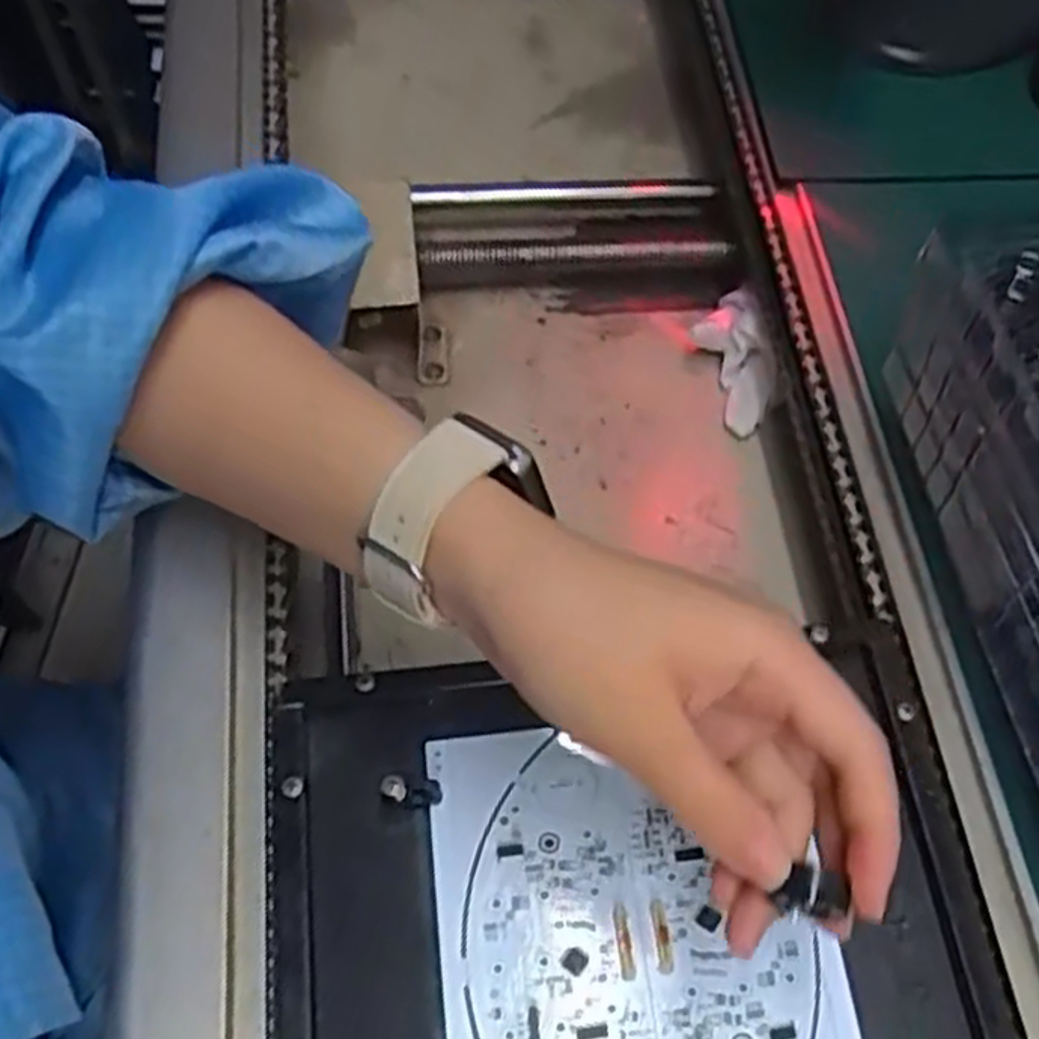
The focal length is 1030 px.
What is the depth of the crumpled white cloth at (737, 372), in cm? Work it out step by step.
Endpoints: (716, 305), (762, 420)
True span ≈ 6.9 cm
Span in pixels = √((762 - 716)² + (420 - 305)²) = 124 px
Depth = focal length × true span / span in pixels = 1030 × 6.9 / 124 = 57.3 cm
